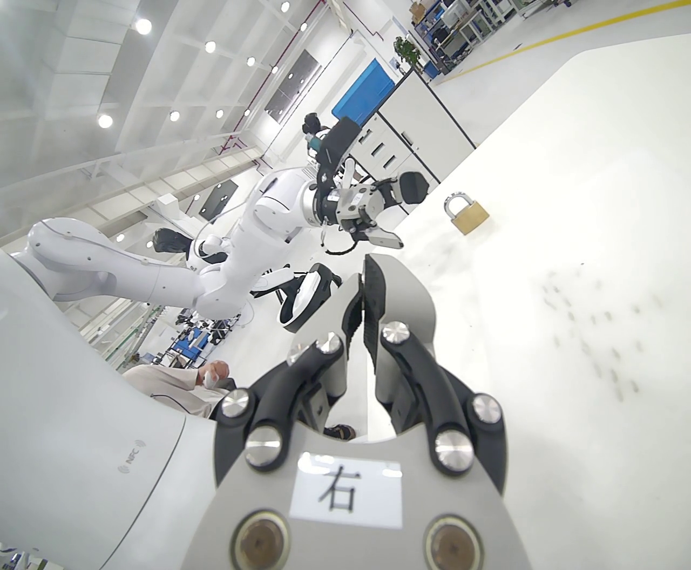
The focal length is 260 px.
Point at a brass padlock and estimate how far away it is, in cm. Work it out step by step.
Location: (473, 214)
Endpoints: (452, 221), (474, 201)
Size in the image = sqrt((474 - 452)^2 + (221 - 201)^2) = 30 px
Actual size: about 4.2 cm
Depth = focal length * actual size / size in the image = 260 * 4.2 / 30 = 36.4 cm
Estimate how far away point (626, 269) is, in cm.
18.0
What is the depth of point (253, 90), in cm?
522.7
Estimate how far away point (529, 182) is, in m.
0.33
